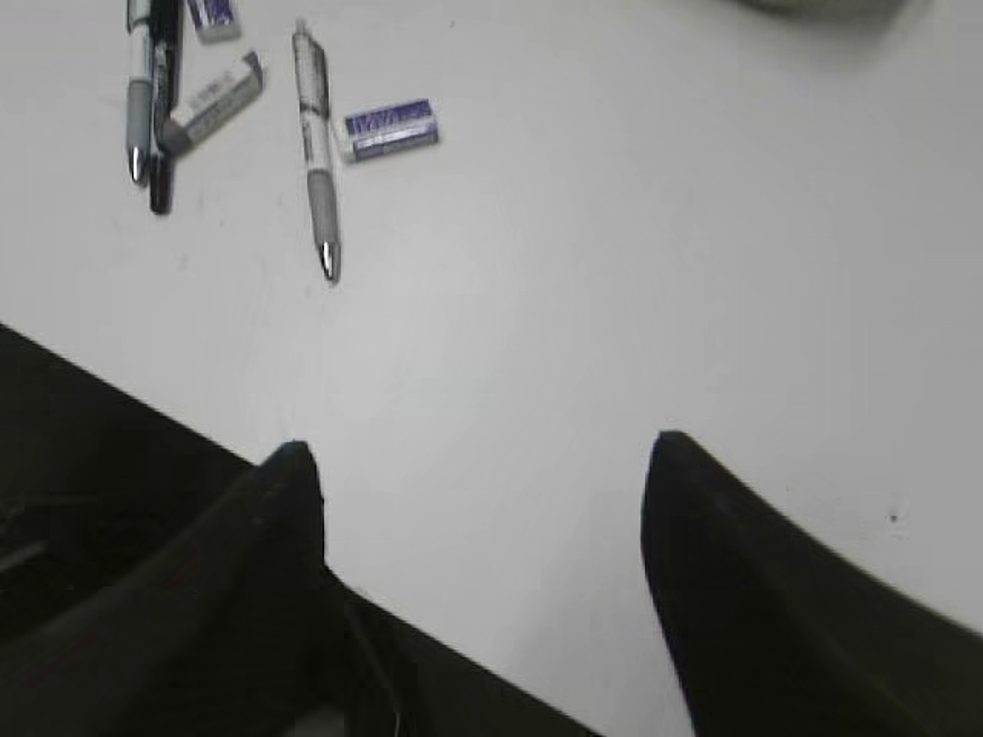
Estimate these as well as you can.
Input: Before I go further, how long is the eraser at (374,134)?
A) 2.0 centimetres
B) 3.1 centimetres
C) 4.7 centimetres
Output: C)
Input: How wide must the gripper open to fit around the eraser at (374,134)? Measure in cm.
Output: 2.2 centimetres
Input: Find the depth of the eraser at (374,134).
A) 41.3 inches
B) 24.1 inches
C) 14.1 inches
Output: C)
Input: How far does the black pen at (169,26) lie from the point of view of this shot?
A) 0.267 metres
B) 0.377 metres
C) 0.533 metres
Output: B)
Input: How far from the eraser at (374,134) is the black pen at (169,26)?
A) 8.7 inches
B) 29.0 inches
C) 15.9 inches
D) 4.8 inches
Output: D)
